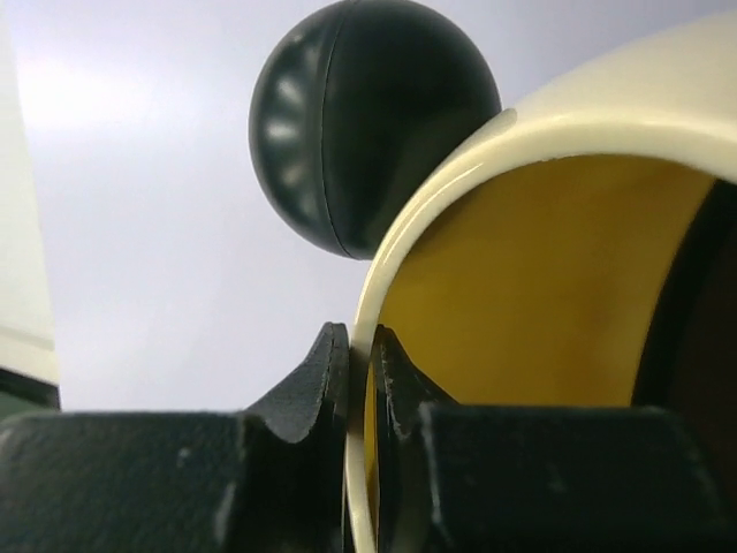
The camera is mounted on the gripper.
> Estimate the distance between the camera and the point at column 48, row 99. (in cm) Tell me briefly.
It's about 47.5 centimetres away.
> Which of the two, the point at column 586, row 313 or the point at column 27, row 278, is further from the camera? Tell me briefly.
The point at column 27, row 278 sits farther back.
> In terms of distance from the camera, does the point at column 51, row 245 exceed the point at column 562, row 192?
yes
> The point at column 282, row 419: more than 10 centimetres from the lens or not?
no
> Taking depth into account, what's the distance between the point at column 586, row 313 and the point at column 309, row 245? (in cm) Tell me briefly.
Just about 27.4 centimetres.
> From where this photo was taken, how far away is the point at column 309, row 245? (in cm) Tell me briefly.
Around 40.6 centimetres.
